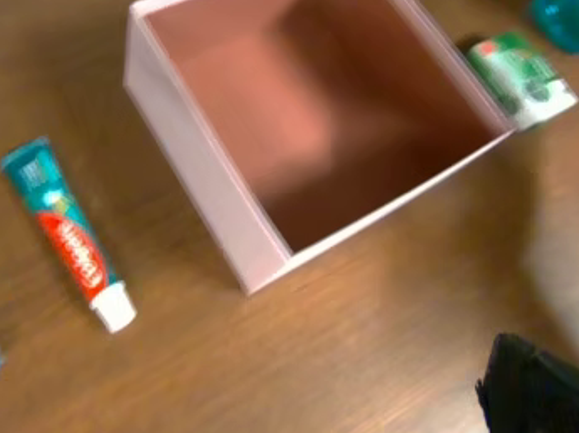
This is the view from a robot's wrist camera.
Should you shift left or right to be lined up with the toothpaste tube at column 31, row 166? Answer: left
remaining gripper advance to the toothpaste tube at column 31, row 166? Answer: 268 mm
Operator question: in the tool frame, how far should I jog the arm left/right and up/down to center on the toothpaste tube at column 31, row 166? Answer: left: 134 mm / down: 89 mm
